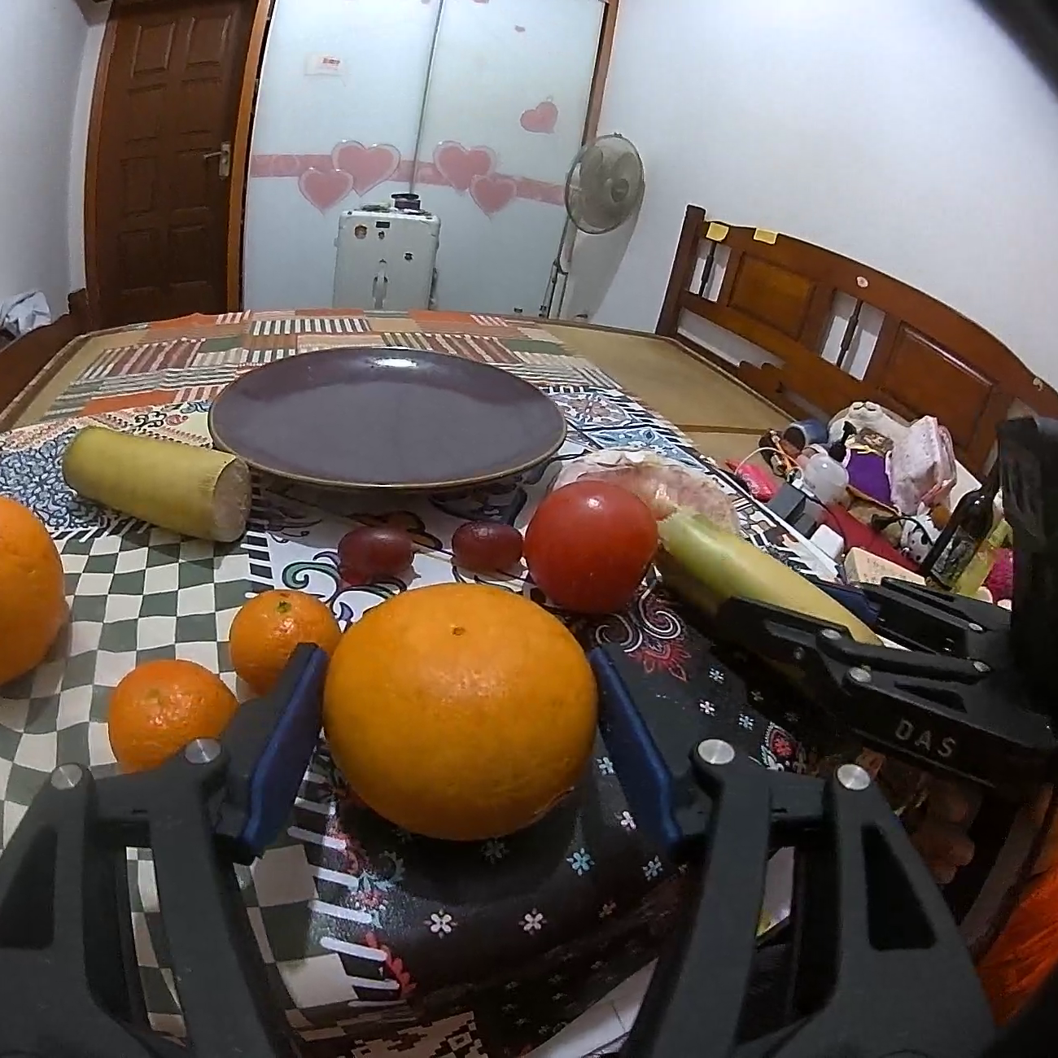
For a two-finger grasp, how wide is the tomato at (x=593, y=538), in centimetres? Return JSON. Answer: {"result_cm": 4.4}
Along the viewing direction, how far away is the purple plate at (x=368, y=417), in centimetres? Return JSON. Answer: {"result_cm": 28.6}
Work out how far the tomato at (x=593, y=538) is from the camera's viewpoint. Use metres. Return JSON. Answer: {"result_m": 0.160}
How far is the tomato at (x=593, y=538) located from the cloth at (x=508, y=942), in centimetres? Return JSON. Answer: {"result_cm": 12.3}
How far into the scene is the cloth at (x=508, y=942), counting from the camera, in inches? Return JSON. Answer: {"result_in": 3.5}
